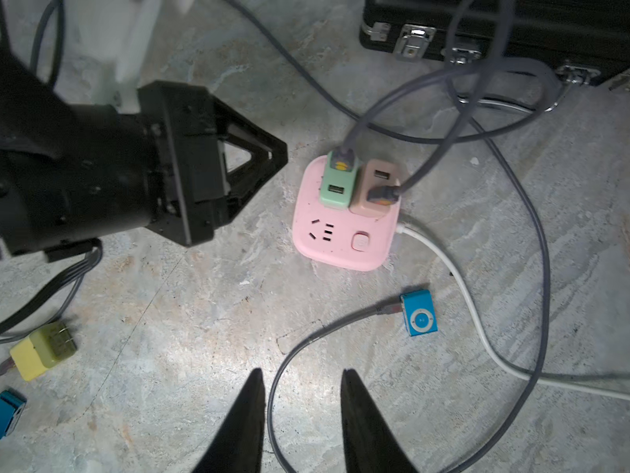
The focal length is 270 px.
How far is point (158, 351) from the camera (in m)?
0.302
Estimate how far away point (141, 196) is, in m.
0.121
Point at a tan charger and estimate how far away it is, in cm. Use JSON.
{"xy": [374, 208], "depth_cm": 21.5}
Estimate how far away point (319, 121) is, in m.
0.291
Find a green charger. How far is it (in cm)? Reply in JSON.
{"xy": [338, 184], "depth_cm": 21.4}
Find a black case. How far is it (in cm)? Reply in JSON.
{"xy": [528, 29], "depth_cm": 21.9}
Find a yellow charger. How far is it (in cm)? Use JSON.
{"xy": [41, 356], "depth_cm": 28.2}
